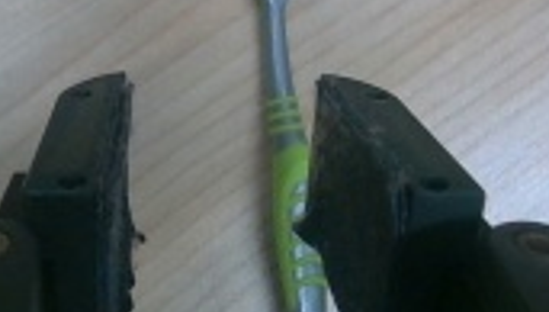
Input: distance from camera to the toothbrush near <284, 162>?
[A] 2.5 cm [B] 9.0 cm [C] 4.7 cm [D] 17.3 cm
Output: [D]
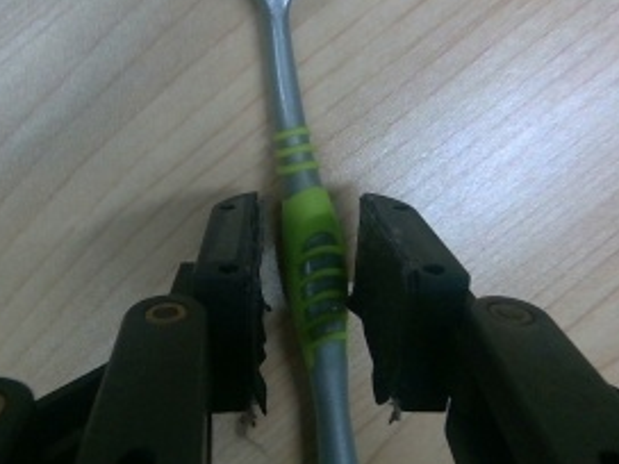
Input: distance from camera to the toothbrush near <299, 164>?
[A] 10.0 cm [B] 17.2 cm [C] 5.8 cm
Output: [A]
